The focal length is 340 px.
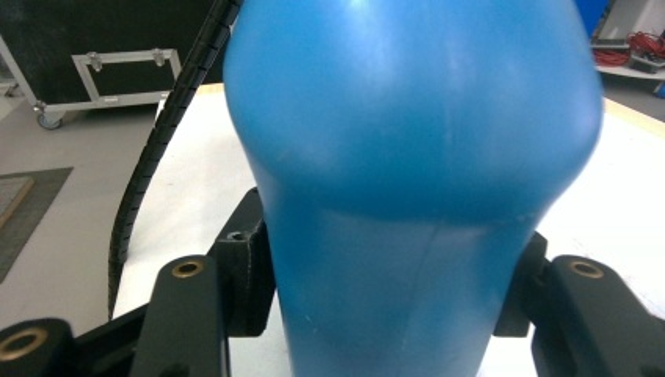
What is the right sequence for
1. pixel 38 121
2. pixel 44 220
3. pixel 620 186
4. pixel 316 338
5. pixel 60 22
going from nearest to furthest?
pixel 316 338
pixel 620 186
pixel 44 220
pixel 60 22
pixel 38 121

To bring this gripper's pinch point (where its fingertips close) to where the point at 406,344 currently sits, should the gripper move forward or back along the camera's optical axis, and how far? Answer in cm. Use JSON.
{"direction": "back", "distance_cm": 4.9}

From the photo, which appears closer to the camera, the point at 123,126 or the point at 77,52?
the point at 77,52

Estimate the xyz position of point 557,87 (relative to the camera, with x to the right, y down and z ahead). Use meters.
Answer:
(0.027, -0.012, 0.040)

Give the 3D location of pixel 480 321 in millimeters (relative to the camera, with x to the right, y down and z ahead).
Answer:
(29, 26, 65)

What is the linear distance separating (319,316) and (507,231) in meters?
0.04

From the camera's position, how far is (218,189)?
0.913 feet

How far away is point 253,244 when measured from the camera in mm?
77

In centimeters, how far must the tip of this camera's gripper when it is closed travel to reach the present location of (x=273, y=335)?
10.7

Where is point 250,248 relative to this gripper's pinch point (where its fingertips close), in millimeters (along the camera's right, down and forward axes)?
(-27, 7, -37)

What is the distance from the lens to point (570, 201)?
0.877 ft

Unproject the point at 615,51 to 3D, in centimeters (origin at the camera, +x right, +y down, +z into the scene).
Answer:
(173.6, -83.8, 207.3)

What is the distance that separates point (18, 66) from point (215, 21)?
1.87m

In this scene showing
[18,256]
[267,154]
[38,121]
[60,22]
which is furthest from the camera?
[38,121]

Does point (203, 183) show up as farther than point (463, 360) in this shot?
Yes

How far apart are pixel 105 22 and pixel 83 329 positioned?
1.20 meters

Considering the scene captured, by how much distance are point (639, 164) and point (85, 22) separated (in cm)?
179.1

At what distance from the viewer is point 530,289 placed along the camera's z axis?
7.3 cm

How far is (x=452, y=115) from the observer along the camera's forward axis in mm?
38

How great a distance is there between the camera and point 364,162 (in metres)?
0.04

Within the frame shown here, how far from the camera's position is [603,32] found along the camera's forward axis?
6.954 feet

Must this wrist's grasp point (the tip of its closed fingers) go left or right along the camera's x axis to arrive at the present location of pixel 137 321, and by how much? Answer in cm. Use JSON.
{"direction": "left", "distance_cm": 4.8}

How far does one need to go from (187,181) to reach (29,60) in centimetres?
170.7

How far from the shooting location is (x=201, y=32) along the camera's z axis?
0.14m

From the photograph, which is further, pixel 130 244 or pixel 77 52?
pixel 77 52

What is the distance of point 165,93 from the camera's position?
1610 mm

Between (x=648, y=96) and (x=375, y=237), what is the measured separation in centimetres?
272.0
